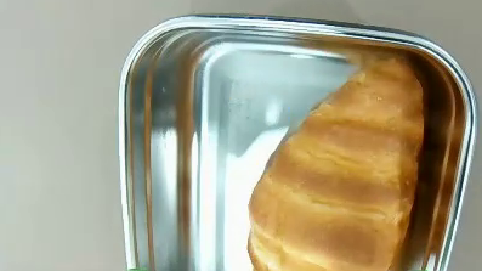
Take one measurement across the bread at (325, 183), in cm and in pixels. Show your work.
Real size ≈ 6.6 cm
Endpoints: (282, 142), (397, 252)
Size in the image = √((397 - 282)² + (252 - 142)²) = 159 px
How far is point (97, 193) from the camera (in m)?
0.236
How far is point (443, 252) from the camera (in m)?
0.154
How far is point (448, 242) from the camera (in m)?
0.153
